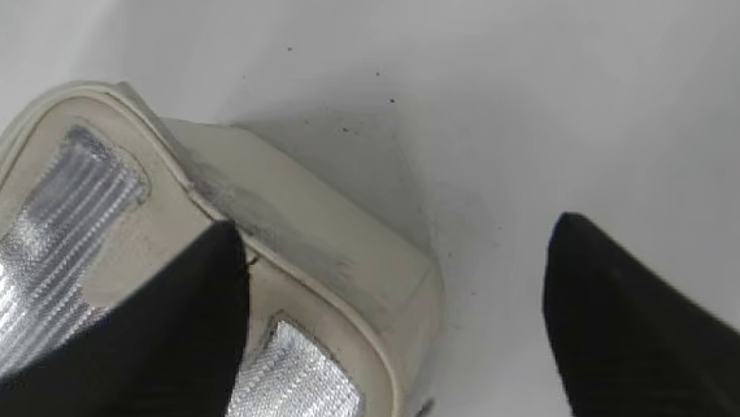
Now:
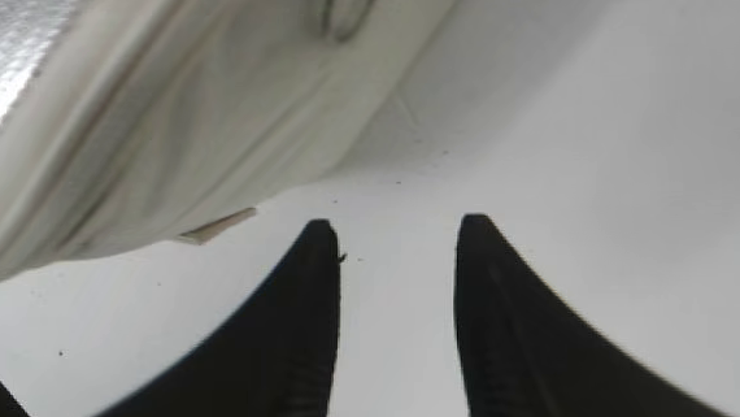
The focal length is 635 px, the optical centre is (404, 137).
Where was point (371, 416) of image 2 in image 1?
out of view
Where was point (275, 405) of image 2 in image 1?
on the gripper
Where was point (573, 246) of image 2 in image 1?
out of view
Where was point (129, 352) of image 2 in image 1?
out of view
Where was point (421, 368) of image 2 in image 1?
out of view
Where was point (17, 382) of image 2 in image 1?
out of view
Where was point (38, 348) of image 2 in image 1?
out of view
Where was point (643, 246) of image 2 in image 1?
out of view
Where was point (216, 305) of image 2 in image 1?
out of view
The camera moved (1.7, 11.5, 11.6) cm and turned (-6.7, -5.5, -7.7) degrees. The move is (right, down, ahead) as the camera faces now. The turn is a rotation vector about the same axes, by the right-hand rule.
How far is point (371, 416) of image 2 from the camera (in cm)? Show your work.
Same point in image 1: out of view, so can't triangulate
Depth: about 25.0 cm
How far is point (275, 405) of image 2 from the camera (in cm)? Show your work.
Same point in image 1: it moves with the camera, so can't triangulate
Depth: about 6.6 cm
